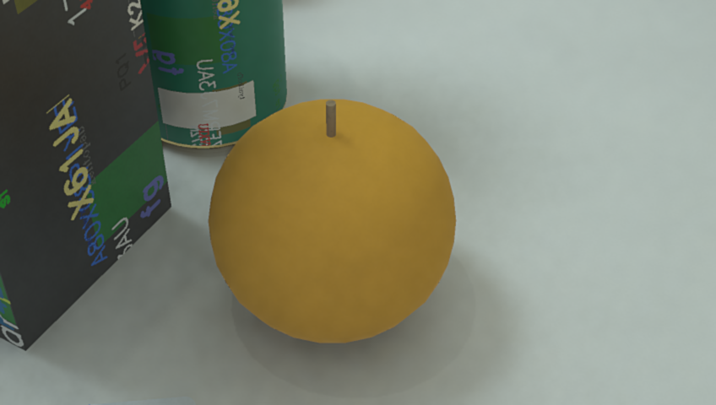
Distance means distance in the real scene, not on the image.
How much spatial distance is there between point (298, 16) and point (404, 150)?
0.156 metres

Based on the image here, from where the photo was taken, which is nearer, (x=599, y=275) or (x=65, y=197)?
(x=65, y=197)

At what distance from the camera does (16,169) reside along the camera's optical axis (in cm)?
28.1

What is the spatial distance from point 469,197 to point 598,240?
0.042 m

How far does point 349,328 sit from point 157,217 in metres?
0.089

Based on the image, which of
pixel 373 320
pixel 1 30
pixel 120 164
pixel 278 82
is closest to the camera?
pixel 1 30

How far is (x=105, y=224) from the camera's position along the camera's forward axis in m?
0.325

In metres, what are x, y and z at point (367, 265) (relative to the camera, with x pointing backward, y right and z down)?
(-0.278, 0.002, 0.015)

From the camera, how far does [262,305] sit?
0.290m

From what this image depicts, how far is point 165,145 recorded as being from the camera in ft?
1.234

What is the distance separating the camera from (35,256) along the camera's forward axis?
30.1 centimetres

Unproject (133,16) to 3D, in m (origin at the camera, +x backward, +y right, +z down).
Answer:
(-0.301, -0.060, -0.050)

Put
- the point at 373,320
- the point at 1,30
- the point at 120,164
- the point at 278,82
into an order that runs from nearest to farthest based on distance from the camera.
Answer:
1. the point at 1,30
2. the point at 373,320
3. the point at 120,164
4. the point at 278,82

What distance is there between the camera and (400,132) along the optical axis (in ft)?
0.963

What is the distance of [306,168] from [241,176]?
1.9 centimetres

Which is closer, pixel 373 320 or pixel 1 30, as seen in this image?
pixel 1 30

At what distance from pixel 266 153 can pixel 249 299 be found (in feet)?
0.125

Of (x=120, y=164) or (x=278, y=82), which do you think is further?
(x=278, y=82)

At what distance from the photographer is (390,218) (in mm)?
278

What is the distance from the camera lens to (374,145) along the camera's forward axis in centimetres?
28.5

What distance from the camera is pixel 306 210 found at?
276 mm

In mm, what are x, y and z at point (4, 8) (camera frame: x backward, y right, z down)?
(-257, -80, -44)
